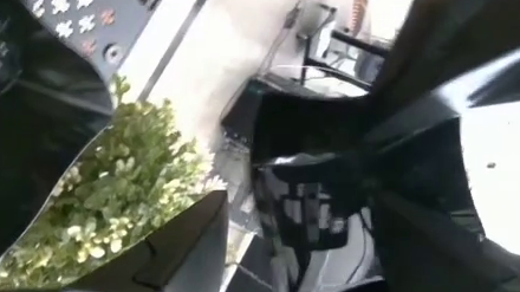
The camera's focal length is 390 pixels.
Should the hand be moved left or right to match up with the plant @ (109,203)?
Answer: Left
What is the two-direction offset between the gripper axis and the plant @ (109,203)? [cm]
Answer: Left: 10.2 cm, then down: 5.5 cm
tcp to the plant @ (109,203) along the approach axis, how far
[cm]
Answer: 9.5 cm
